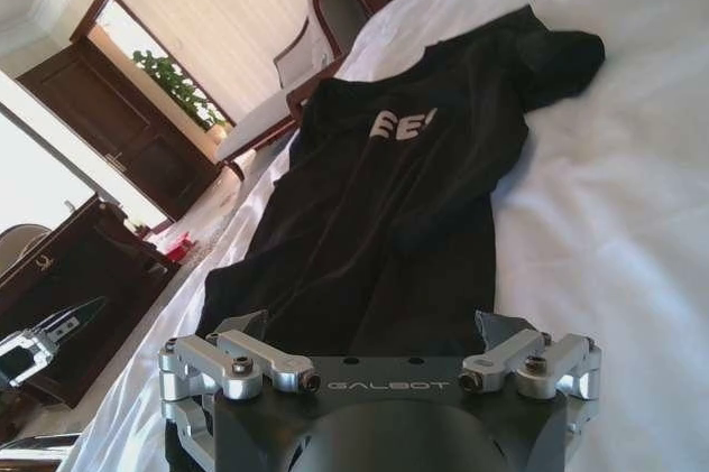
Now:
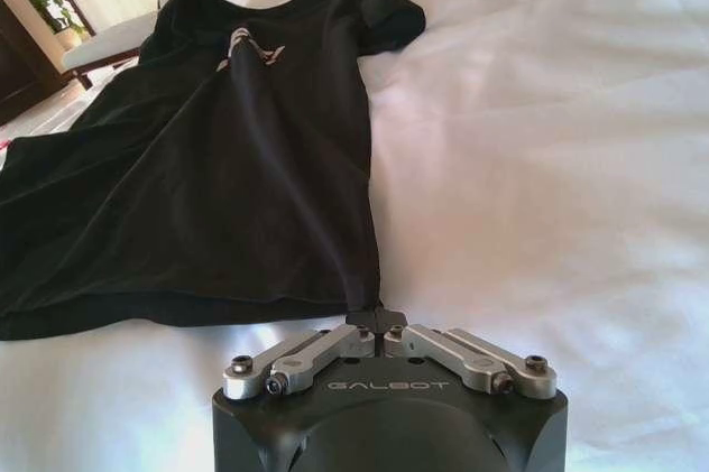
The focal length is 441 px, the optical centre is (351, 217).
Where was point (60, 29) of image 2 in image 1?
[208, 127]
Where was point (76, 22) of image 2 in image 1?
[220, 118]
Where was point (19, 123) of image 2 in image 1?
[192, 214]
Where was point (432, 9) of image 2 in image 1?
[605, 34]
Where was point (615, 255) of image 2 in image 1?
out of view
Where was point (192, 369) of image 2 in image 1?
out of view
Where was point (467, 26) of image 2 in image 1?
[680, 46]
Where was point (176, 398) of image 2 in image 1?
out of view
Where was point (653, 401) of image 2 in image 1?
out of view
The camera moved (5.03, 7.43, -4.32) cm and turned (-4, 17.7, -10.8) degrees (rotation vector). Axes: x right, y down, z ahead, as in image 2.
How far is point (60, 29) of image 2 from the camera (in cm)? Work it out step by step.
Same point in image 1: (208, 127)
Lens distortion: small
Corrected for the turn = (208, 127) rotated by (4, -17.7, 10.8) degrees = (58, 32)
Parallax in y = 32 - 29 = 3 px, too small to triangulate
Estimated depth ≈ 473.4 cm
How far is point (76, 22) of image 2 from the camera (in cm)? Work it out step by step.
Same point in image 1: (220, 118)
Lens distortion: small
Corrected for the turn = (220, 118) rotated by (4, -17.7, 10.8) degrees = (76, 26)
Parallax in y = 26 - 22 = 4 px, too small to triangulate
Estimated depth ≈ 467.2 cm
